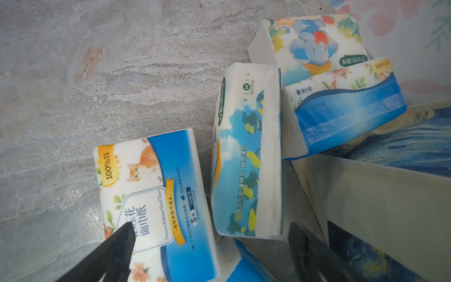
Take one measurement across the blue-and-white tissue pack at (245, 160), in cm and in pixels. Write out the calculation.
Real size ≈ 14.5 cm
Endpoints: (244, 63), (246, 236)
Size in the image = √((246 - 244)² + (236 - 63)²) = 173 px
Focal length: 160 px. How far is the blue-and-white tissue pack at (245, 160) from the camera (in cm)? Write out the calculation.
Depth = focal length × real size / size in the image = 160 × 14.5 / 173 = 13.4 cm
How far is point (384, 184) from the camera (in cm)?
12.4
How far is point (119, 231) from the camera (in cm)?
8.2
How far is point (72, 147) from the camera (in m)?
0.196
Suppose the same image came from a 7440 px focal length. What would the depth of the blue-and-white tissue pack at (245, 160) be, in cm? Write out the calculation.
Depth = focal length × real size / size in the image = 7440 × 14.5 / 173 = 623.6 cm
